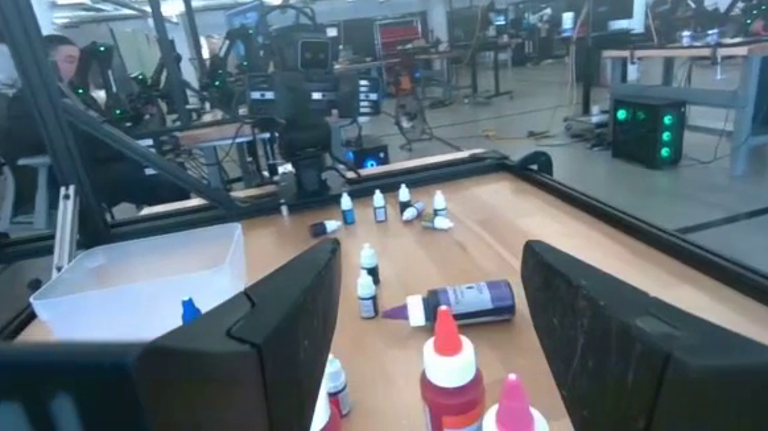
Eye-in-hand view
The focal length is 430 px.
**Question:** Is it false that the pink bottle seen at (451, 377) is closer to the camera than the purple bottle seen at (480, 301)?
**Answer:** no

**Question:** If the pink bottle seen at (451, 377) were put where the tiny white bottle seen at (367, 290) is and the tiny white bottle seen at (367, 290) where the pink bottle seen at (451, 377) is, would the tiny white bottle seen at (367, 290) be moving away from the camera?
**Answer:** no

